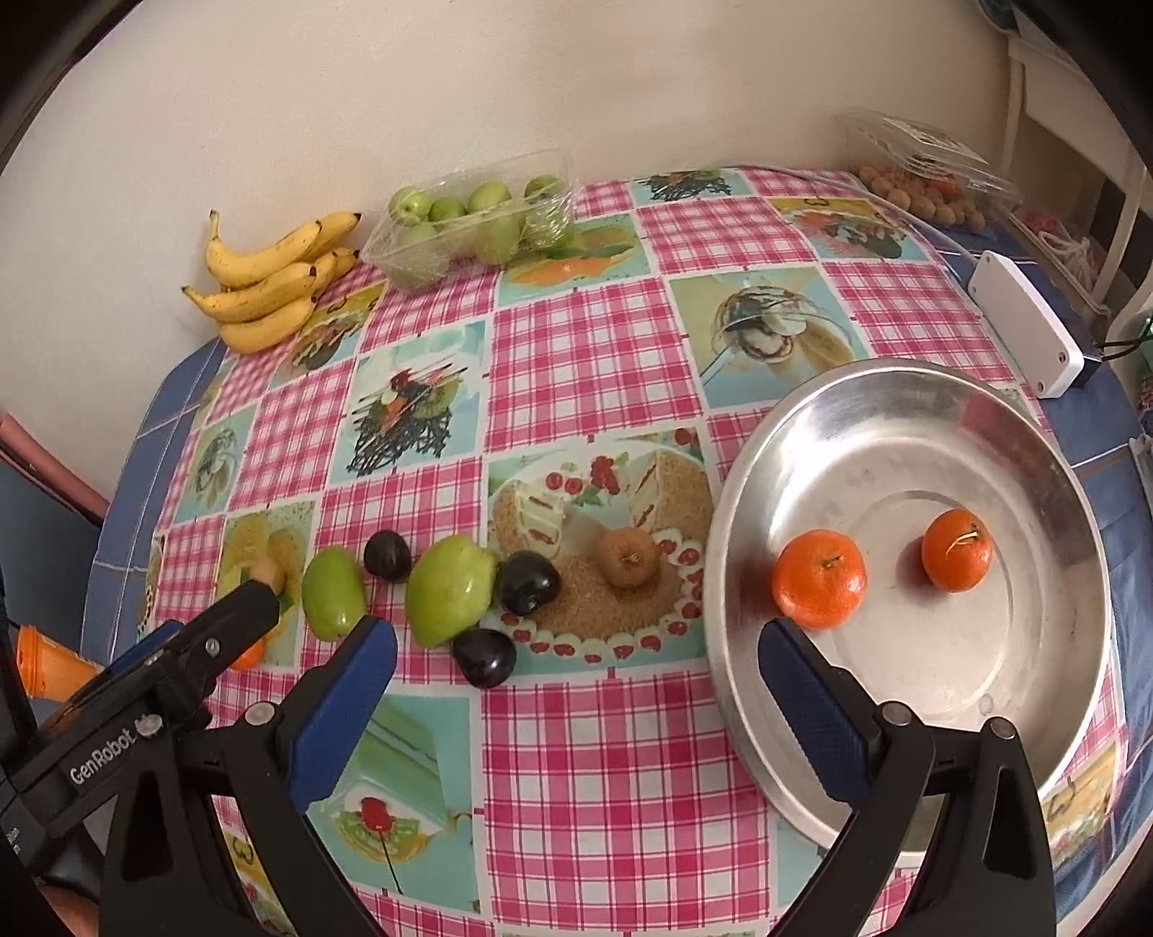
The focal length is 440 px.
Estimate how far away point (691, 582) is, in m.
0.186
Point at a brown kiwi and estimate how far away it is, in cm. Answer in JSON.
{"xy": [626, 554], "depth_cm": 17.5}
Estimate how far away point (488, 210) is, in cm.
28.2
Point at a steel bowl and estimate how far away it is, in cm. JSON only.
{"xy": [874, 447], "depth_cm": 18.7}
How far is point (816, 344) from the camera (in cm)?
22.5
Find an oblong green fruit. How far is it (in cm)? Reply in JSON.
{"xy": [334, 603], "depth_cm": 18.9}
